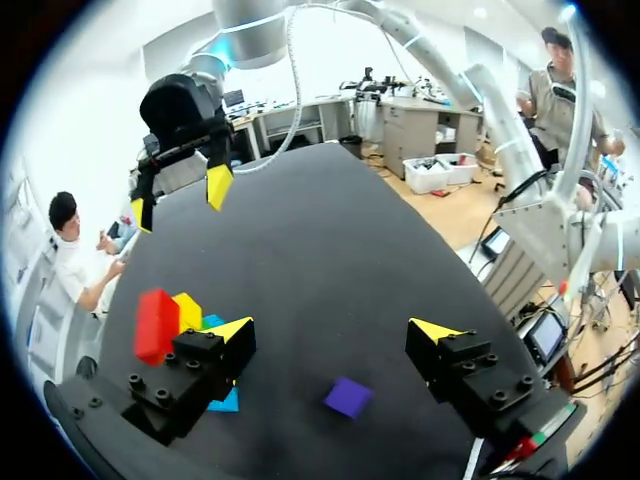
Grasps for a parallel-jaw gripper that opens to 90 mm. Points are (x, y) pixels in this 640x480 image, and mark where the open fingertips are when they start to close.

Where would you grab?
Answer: [[324, 385], [372, 410]]

